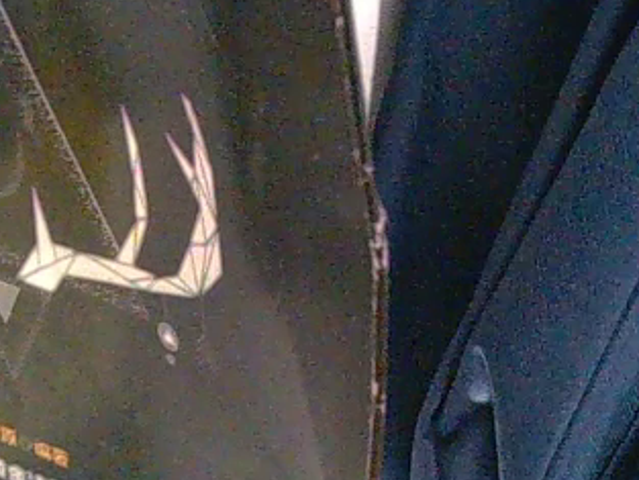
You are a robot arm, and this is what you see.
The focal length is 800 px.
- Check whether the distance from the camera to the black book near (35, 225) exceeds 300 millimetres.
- No
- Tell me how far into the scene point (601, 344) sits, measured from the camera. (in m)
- 0.162 metres
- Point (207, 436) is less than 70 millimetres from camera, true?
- No
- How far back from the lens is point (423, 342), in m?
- 0.207 metres
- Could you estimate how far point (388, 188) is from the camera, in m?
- 0.212 metres
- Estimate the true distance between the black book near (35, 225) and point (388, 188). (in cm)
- 9.8 centimetres
